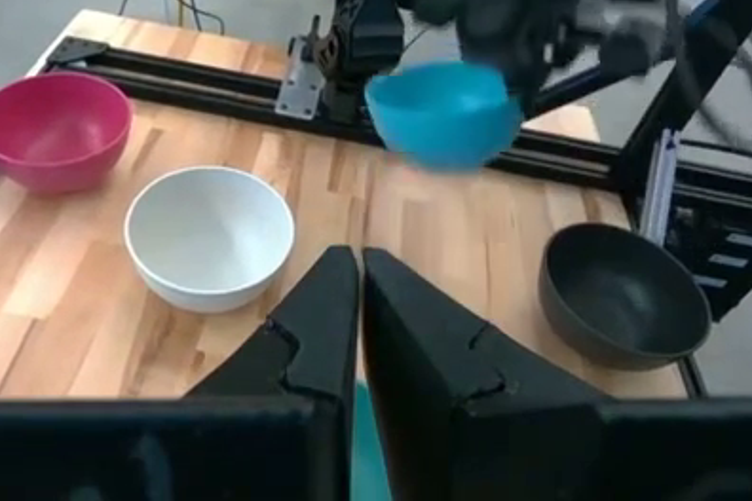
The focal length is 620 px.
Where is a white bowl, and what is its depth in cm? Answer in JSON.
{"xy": [209, 228], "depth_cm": 60.6}
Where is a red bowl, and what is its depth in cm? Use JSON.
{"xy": [54, 122], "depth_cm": 68.2}
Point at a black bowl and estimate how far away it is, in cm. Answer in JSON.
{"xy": [623, 300], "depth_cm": 60.2}
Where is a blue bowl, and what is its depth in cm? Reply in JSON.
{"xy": [445, 112], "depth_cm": 52.1}
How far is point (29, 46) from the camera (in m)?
2.296
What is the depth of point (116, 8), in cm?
255.6
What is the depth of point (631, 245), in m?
0.609
